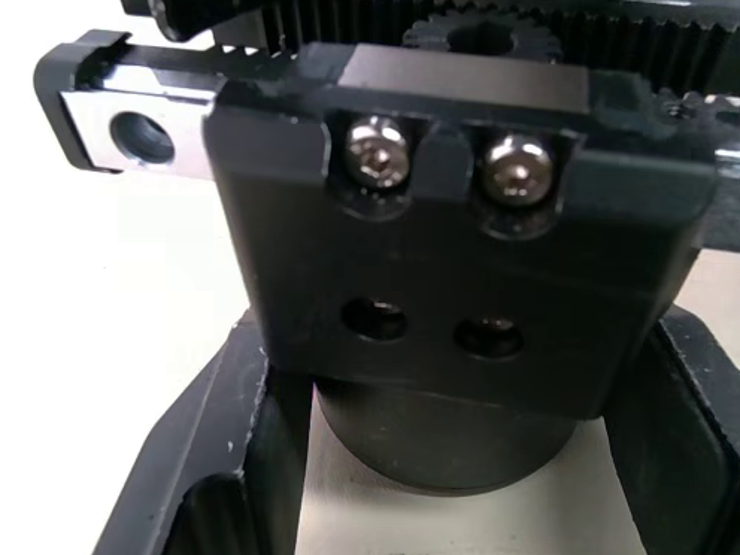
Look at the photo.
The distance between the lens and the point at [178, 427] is 63mm.
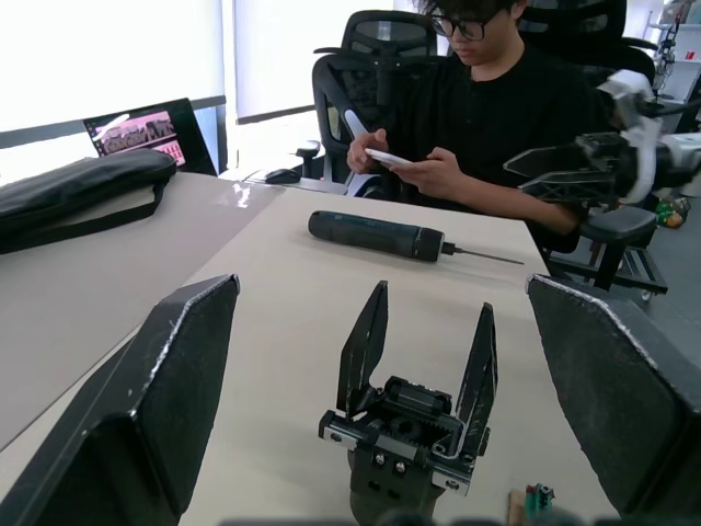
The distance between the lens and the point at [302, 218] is 624mm.
